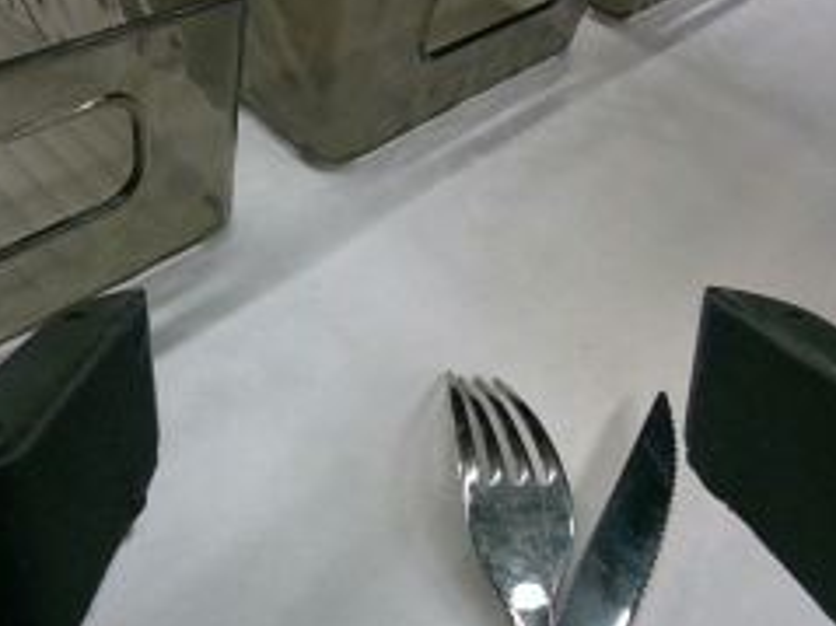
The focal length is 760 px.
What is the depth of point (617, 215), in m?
0.260
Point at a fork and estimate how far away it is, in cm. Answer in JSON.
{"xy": [515, 505], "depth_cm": 16.3}
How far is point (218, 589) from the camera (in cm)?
15.7
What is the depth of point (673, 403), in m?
0.209
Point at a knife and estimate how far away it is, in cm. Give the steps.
Location: (613, 557)
Opposite edges: (588, 544), (653, 570)
Apparent span = sqrt((653 - 588)^2 + (570 - 544)^2) = 70 px
True span: about 1.5 cm
Depth = focal length * true span / apparent span = 760 * 1.5 / 70 = 16.3 cm
